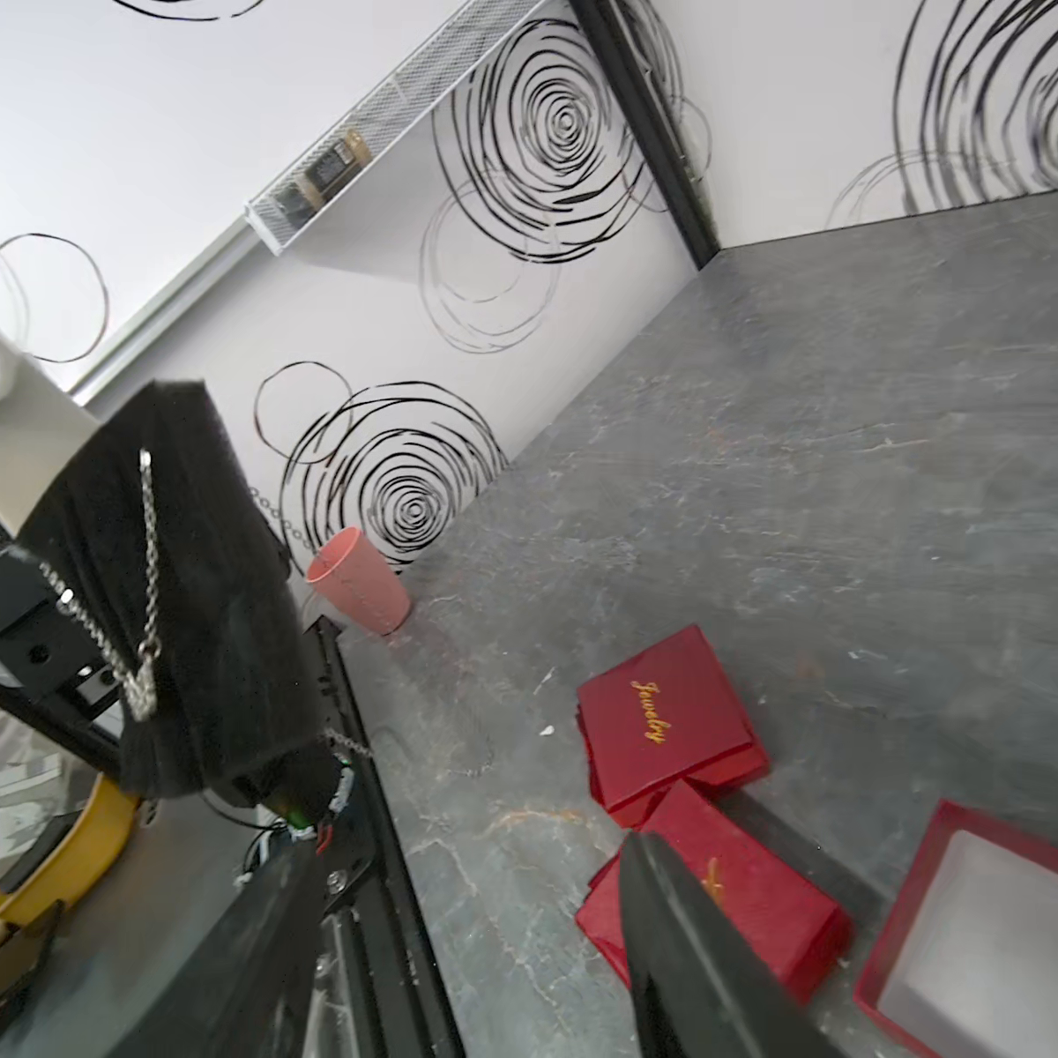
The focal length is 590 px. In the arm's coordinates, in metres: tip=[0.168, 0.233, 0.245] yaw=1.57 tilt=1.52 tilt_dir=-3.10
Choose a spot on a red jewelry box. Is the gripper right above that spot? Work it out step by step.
Red jewelry box: at (794, 923)
Spot straight below the gripper: below the picture
Offset right in the picture ≈ 0.010 m
Offset up in the picture ≈ 0.071 m
Picture right, in the arm's axes = (cos(yaw), sin(yaw)) = (cos(1.57), sin(1.57)) = (0.001, 1.000)
Picture up, in the arm's axes = (-sin(yaw), cos(yaw)) = (-1.000, 0.001)
Move = offset right × picture right + offset up × picture up = 0.010 × (0.001, 1.000) + 0.071 × (-1.000, 0.001) = (-0.071, 0.010) m
Target = tip + move = (0.168, 0.233) + (-0.071, 0.010) = (0.097, 0.243) m
Distance to move = √((-0.071)² + 0.010²) = 0.072 m
Lined up (within 0.02 m)? 0.072 ≥ 0.02, so no
